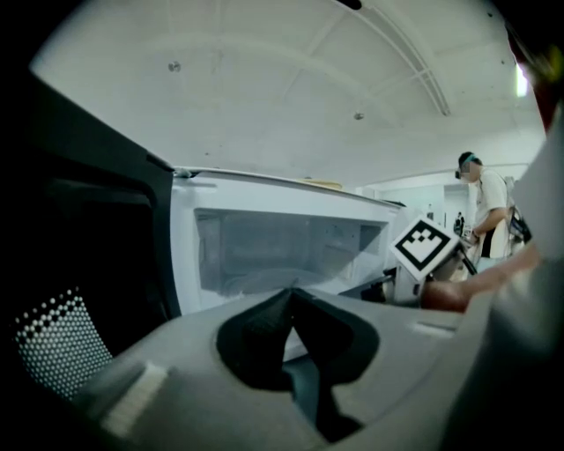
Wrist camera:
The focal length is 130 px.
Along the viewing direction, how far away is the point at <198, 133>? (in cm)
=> roughly 272 cm
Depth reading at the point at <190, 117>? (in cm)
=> roughly 218 cm
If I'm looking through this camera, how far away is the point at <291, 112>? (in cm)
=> roughly 256 cm
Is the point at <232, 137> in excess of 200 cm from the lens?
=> yes
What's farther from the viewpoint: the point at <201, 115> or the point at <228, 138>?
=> the point at <228, 138>
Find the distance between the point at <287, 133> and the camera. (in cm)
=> roughly 324 cm
